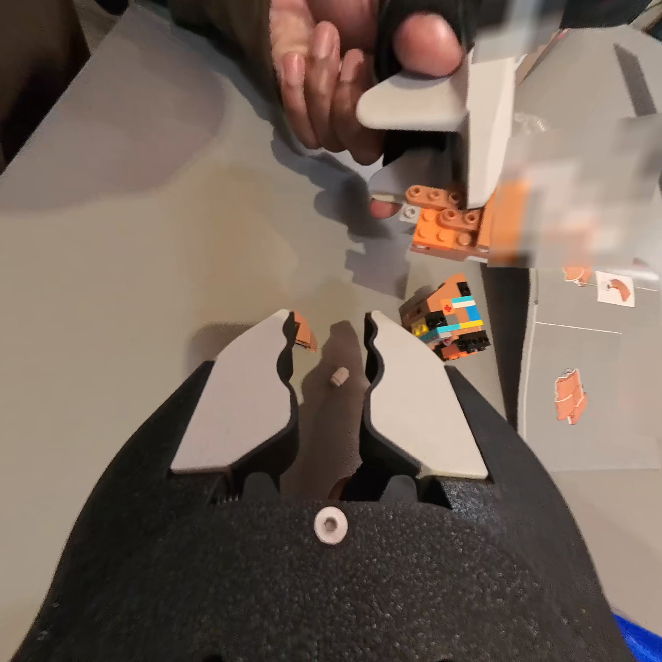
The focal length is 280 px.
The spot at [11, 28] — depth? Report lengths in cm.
I'd estimate 15.1 cm.
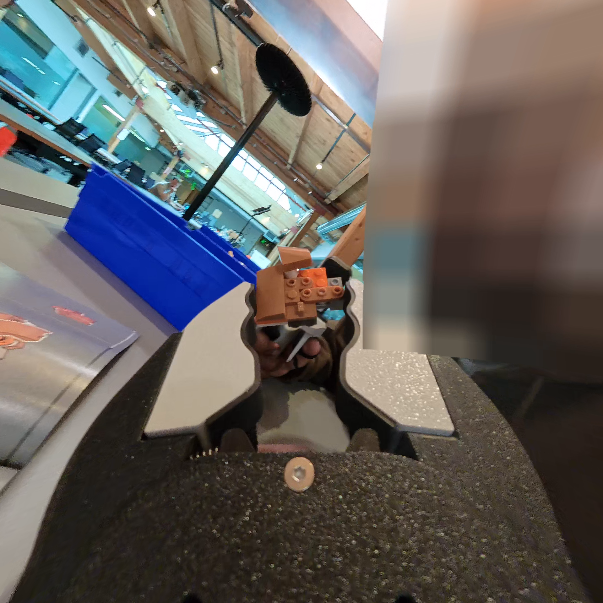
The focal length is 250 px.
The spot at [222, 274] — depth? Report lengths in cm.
I'd estimate 29.7 cm.
